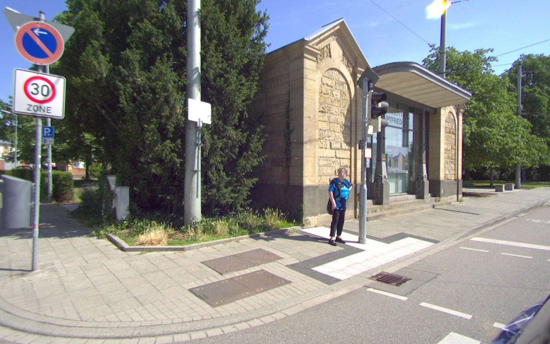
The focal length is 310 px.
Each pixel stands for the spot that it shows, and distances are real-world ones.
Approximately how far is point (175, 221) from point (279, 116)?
3.34 metres

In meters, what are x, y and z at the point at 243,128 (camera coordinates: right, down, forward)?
(-0.87, -1.15, 8.50)

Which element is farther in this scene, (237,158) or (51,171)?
(51,171)

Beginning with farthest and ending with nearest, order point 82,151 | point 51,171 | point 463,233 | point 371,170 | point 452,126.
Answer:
1. point 452,126
2. point 51,171
3. point 371,170
4. point 463,233
5. point 82,151

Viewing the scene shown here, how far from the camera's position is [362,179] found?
418 inches

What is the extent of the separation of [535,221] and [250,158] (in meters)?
9.23

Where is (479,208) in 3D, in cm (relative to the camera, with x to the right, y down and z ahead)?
(781, 136, 1222)

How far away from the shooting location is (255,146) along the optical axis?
8.23 metres

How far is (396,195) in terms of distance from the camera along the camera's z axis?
1164 cm

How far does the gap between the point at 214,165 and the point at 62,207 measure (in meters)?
4.71

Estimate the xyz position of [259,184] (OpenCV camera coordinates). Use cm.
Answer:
(-42, 31, 811)

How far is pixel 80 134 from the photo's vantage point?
7.36 meters

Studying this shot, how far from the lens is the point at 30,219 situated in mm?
7533

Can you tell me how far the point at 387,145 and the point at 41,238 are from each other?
1067 centimetres

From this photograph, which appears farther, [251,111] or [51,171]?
[51,171]

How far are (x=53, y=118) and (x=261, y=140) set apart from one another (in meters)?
4.95

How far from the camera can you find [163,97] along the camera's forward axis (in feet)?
19.8

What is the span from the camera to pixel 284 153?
7389 mm

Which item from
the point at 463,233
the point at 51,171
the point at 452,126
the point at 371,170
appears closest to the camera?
the point at 463,233

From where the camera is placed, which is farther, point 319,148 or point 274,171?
point 319,148

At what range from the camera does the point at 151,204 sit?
21.2ft

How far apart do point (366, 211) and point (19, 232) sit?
8.63m

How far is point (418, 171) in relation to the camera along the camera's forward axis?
12.5 meters
